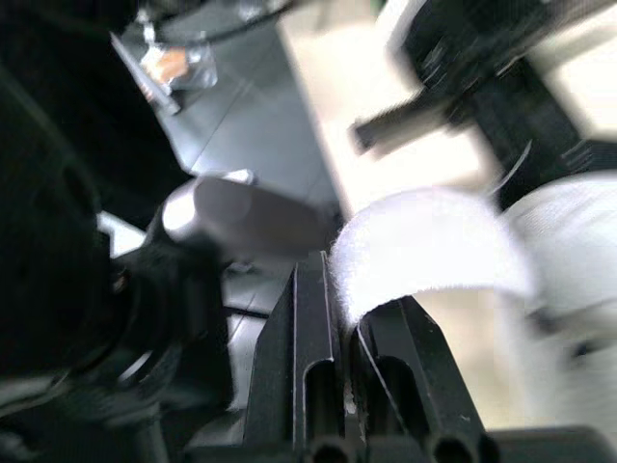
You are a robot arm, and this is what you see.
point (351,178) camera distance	216 mm.
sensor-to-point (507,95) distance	146 mm.
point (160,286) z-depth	271 mm.
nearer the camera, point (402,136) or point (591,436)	Point (591,436).
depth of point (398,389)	63 mm.
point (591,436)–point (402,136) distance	141 mm.
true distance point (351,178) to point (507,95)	92 mm.
